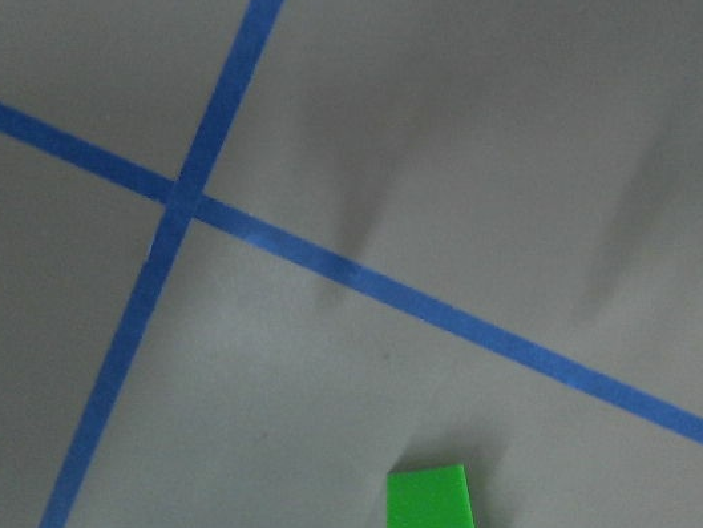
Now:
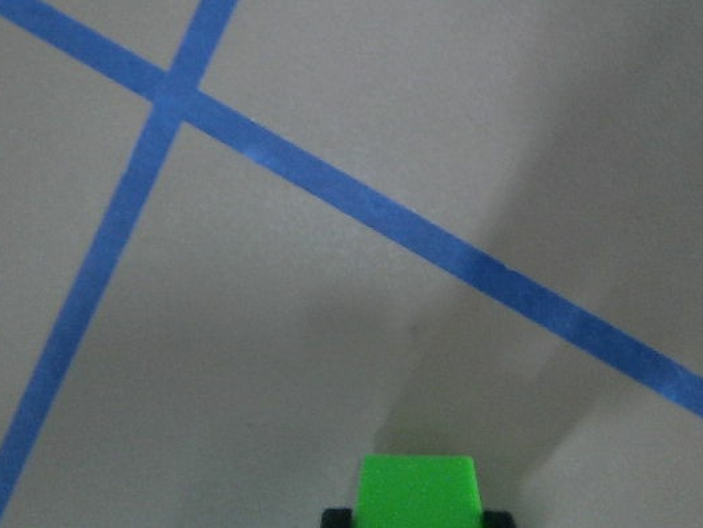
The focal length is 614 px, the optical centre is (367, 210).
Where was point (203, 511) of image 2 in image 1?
[237, 502]
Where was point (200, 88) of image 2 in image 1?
[204, 192]
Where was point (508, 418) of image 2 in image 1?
[461, 413]
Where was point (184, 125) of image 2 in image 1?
[193, 221]
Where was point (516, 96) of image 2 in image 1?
[454, 187]
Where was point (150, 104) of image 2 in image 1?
[163, 206]
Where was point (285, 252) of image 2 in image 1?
[284, 311]
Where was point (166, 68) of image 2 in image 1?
[174, 178]
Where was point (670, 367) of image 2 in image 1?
[573, 368]
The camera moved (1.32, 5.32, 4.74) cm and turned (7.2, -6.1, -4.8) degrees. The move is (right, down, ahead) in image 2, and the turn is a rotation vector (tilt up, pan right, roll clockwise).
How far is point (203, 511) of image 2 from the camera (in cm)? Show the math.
In image 1: (237, 502)
Lens distortion: small
Corrected for the turn = (237, 502) rotated by (-7.2, 6.1, 4.8) degrees = (269, 586)
Disparity in y = 586 − 511 = 75 px
Pixels from centre = 586 − 210 = 376 px
Depth = (focal length × move down − pixels from centre × move ahead) / disparity = (614 × 5.32 − 376 × 4.74) / 75 = (3266.48 − 1782.24) / 75 = 1484.24 / 75 = 19.8 cm
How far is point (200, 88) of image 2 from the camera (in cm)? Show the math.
In image 1: (204, 192)
Lens distortion: small
Corrected for the turn = (204, 192) rotated by (-7.2, 6.1, 4.8) degrees = (271, 258)
Disparity in y = 258 − 88 = 170 px
Pixels from centre = 258 − 210 = 48 px
Depth = (focal length × move down − pixels from centre × move ahead) / disparity = (614 × 5.32 − 48 × 4.74) / 170 = (3266.48 − 227.52) / 170 = 3038.96 / 170 = 17.9 cm
